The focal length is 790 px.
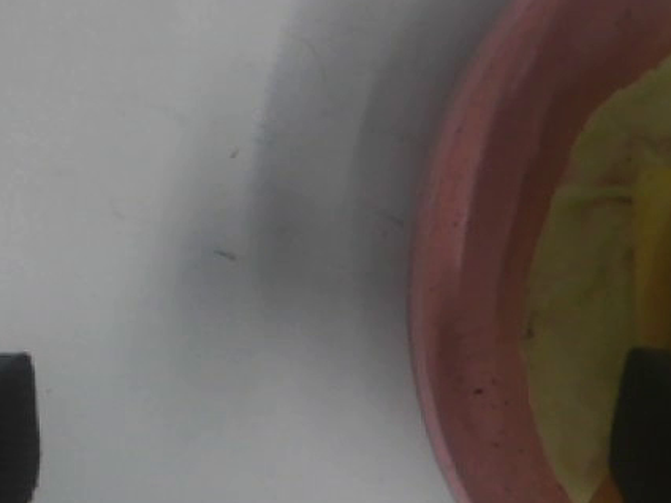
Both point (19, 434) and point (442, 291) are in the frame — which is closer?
point (19, 434)

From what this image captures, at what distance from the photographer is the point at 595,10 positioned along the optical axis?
7.41 inches

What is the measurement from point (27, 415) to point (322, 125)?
0.356ft

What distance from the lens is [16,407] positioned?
0.111 m

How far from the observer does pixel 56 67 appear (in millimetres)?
189

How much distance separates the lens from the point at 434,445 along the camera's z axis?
20.0 centimetres

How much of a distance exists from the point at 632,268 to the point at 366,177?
67 mm

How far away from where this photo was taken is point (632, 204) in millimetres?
185

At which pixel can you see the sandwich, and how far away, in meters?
(613, 283), 0.188 meters

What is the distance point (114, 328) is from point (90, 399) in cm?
2.0

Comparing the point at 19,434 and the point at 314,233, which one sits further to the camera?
the point at 314,233

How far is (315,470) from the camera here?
21.7cm

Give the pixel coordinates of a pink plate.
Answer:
(454, 328)

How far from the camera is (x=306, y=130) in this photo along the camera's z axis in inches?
7.85

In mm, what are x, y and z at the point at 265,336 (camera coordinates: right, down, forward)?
(-18, 22, 208)

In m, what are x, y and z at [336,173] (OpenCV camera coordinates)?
(0.000, -0.020, 0.202)

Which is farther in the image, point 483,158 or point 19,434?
point 483,158

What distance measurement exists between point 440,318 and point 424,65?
2.54 inches

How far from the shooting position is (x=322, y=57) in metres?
0.196
